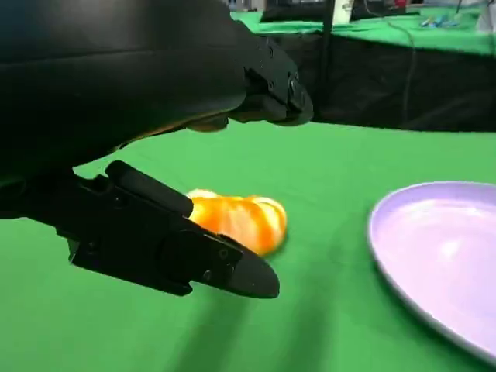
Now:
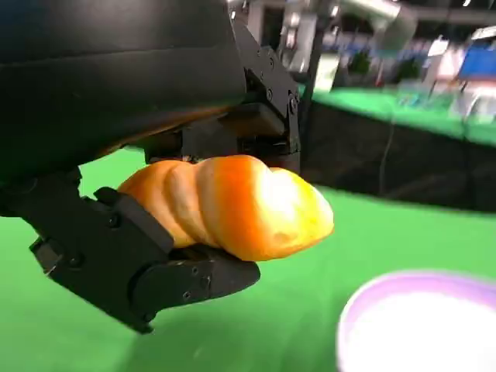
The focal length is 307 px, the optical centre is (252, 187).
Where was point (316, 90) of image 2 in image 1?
[335, 22]
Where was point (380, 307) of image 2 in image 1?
[399, 211]
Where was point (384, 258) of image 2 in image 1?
[403, 177]
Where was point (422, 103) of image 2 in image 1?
[448, 21]
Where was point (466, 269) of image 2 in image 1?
[475, 179]
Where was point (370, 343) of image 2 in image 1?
[392, 235]
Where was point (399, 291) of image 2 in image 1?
[415, 199]
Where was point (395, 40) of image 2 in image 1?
out of view
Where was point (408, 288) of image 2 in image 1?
[422, 196]
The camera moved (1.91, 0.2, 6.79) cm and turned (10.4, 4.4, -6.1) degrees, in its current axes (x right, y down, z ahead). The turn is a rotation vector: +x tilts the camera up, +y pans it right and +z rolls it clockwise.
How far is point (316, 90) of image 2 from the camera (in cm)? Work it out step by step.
Same point in image 1: (335, 22)
Lens distortion: small
With the camera's turn undone = (335, 22) rotated by (-10.4, -4.4, 6.1) degrees = (318, 98)
Parallax in y = 98 - 90 = 8 px, too small to triangulate
Depth by eye: about 92.3 cm
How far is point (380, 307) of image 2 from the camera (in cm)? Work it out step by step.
Same point in image 1: (399, 211)
Lens distortion: small
With the camera's turn undone = (399, 211) rotated by (-10.4, -4.4, 6.1) degrees = (369, 281)
Parallax in y = 281 - 307 = -26 px
Pixels from centre = 281 - 187 = 94 px
Depth = (focal length * move down - pixels from centre * move ahead) / parallax = (307 * 0.2 - 94 * 6.79) / (-26) = (61.4 - 638.26) / (-26) = -576.86 / (-26) = 22.2 cm
